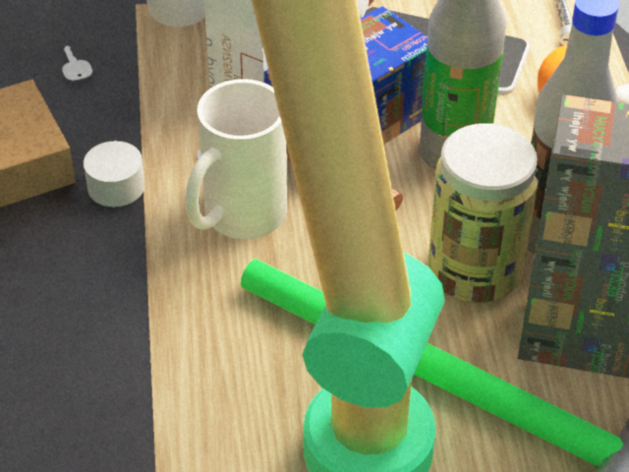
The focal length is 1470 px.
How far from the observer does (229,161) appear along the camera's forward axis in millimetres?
1105

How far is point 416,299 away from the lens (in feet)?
2.983

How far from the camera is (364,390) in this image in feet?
2.998

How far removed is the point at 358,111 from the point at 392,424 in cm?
26.4

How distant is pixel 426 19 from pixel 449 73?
0.215 metres

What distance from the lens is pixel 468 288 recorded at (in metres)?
1.104

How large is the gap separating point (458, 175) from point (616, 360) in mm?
178

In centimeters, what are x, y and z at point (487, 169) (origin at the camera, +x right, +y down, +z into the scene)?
(12.3, -4.7, 104.0)

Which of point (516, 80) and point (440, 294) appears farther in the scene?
point (516, 80)

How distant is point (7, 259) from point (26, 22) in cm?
29.5

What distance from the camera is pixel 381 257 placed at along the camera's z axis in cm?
85.6

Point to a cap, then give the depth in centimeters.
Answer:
(114, 173), 117.5 centimeters

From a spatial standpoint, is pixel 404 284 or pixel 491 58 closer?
pixel 404 284

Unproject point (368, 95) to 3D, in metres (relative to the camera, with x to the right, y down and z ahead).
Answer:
(0.029, -0.075, 0.789)

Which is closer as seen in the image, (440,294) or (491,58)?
(440,294)

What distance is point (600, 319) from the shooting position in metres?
1.032

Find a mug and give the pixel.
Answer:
(239, 161)

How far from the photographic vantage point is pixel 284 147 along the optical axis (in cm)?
112.7

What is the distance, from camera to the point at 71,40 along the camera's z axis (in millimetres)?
1334
